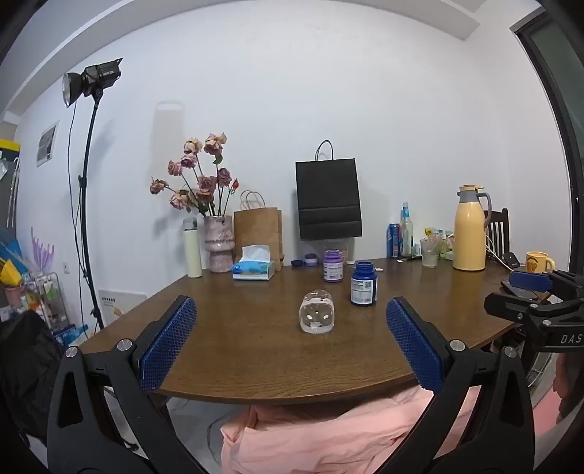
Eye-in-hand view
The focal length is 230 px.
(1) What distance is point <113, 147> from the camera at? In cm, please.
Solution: 93.7
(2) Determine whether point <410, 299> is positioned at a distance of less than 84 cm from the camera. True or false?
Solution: True
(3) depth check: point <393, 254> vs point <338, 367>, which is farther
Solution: point <393, 254>
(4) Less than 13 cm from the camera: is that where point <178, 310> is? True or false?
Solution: True
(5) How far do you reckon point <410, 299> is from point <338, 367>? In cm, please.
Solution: 31.1
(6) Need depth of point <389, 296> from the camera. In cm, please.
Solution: 51.9
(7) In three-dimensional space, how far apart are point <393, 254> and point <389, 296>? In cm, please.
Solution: 52.6
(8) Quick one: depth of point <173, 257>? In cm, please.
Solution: 99.2
